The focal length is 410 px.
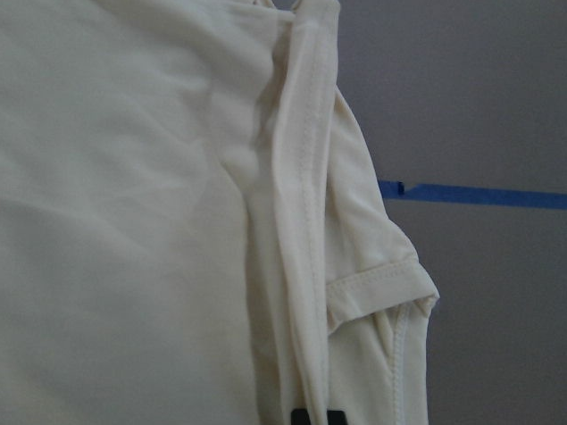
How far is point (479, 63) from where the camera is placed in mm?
267

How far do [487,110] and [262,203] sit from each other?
6.61 inches

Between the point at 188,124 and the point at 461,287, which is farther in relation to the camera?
the point at 461,287

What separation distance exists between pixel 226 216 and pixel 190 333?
49 mm

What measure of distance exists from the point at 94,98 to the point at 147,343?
0.103 meters

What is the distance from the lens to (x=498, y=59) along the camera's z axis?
274 mm

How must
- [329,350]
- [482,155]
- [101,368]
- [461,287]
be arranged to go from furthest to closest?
[482,155], [461,287], [329,350], [101,368]

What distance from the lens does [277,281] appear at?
0.166 m

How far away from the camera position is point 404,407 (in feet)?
0.565

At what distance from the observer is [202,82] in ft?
0.621

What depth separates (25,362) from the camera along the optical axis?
0.141m

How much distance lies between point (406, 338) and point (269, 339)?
0.062 metres

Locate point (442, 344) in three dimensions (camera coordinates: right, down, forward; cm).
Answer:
(7.5, 6.2, 19.5)

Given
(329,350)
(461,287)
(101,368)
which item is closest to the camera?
(101,368)

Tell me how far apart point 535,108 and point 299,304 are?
0.219 m

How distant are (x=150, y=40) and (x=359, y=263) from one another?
0.452 ft

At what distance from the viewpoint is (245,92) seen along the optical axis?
0.192 meters

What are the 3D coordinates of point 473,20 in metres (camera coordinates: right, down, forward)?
(0.130, -0.131, 0.280)

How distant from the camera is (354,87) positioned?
232mm

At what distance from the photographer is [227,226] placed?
17.4 cm

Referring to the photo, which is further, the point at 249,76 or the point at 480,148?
the point at 480,148

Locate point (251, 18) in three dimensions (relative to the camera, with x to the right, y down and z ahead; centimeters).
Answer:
(-1.6, -9.5, 20.2)
